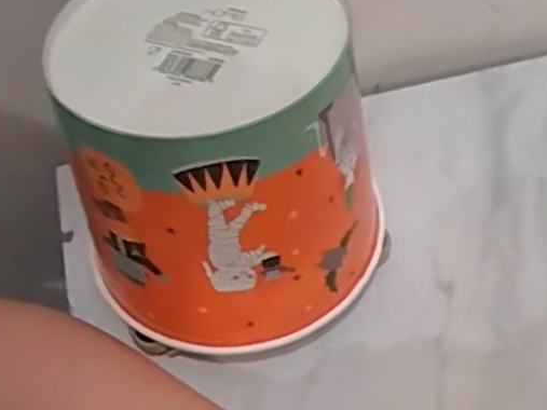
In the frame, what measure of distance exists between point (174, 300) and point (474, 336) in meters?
0.161

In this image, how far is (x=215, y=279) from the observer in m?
0.329

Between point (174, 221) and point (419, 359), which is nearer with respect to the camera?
point (174, 221)

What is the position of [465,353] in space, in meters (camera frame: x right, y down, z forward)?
(0.101, 0.078, 0.381)

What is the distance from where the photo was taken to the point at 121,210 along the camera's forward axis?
0.312 metres

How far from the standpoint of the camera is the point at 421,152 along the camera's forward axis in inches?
17.09

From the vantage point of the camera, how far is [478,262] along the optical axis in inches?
15.81

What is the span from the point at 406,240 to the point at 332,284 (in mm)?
69

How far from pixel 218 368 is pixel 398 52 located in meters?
0.232

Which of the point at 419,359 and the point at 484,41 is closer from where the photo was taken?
the point at 419,359

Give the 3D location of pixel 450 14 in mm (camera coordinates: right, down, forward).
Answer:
(110, -119, 450)

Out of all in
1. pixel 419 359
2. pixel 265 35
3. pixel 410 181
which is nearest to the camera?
pixel 265 35

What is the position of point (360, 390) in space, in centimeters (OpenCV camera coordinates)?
(4.5, 9.6, 37.5)

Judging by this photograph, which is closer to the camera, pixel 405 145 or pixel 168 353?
pixel 168 353

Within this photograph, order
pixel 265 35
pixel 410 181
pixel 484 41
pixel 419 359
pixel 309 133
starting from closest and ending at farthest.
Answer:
pixel 309 133 < pixel 265 35 < pixel 419 359 < pixel 410 181 < pixel 484 41

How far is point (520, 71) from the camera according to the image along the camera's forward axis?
47.4 centimetres

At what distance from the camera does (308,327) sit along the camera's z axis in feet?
1.202

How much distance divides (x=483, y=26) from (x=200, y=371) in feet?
0.905

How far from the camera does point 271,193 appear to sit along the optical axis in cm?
29.8

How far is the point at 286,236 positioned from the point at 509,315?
0.145m

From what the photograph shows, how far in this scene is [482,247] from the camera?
40.5 centimetres

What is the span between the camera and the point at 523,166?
0.430 metres
